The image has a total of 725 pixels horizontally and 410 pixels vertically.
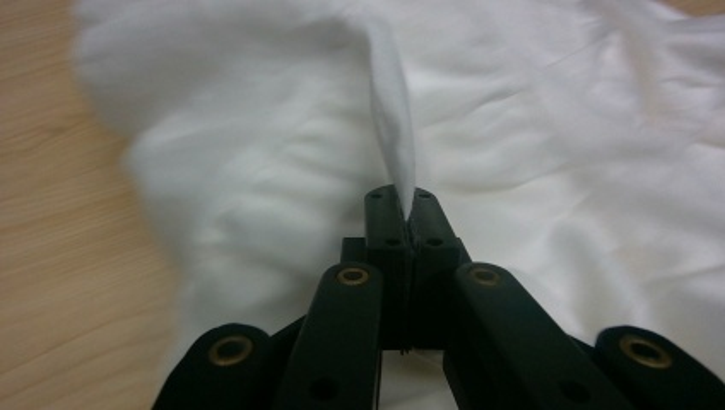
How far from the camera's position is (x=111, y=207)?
221mm

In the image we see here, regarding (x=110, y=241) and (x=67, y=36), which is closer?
(x=110, y=241)

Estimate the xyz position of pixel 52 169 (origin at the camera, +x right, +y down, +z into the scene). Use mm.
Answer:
(-199, -23, 236)

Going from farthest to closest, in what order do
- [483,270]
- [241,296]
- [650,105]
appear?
[650,105]
[241,296]
[483,270]

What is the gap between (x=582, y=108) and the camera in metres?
0.222

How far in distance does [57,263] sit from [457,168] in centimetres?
22.7

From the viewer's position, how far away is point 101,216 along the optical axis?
219mm

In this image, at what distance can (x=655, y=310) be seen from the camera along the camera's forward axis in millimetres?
172

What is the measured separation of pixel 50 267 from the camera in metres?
0.204

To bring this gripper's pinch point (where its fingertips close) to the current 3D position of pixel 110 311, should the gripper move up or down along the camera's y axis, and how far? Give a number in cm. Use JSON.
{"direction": "down", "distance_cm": 4.8}

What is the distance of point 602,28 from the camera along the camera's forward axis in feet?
0.851

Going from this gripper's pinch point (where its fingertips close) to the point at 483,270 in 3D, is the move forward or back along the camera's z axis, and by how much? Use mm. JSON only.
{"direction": "back", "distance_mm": 36}

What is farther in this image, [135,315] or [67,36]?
[67,36]

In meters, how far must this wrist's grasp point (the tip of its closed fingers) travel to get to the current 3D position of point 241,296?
0.085

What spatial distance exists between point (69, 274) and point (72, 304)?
1.9 centimetres

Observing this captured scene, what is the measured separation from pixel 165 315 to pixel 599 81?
0.289 metres

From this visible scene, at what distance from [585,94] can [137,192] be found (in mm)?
282

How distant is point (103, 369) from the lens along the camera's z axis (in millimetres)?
177

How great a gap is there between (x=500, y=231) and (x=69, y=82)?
0.319 metres

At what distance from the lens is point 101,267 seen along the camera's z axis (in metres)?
0.203

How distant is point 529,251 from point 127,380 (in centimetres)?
20.3

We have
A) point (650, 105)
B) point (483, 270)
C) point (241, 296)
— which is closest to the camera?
point (483, 270)

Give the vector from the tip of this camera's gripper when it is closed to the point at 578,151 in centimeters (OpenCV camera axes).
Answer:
(11.2, -3.8, 9.4)

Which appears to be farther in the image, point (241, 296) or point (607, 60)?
point (607, 60)

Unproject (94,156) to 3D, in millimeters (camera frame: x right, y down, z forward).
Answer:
(-175, -32, 240)

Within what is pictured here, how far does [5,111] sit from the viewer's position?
0.262 m

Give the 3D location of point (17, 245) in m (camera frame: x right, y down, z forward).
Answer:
(-0.198, 0.023, 0.211)
